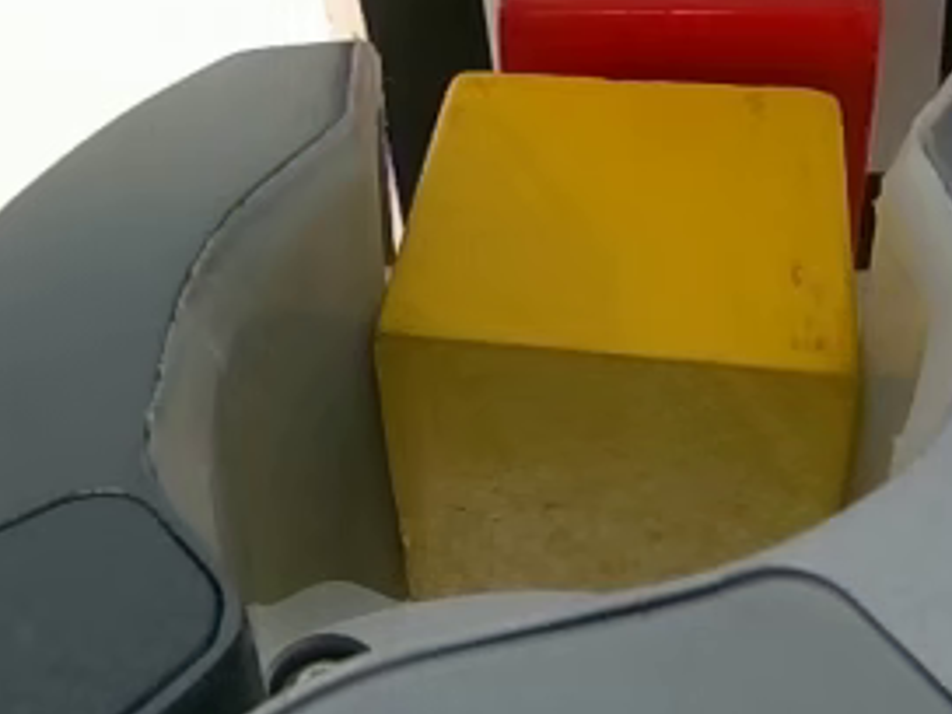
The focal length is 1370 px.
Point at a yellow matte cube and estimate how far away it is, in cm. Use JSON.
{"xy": [617, 313], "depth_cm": 11.1}
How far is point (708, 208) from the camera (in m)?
0.118
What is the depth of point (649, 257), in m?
0.115
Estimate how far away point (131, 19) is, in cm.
20.9
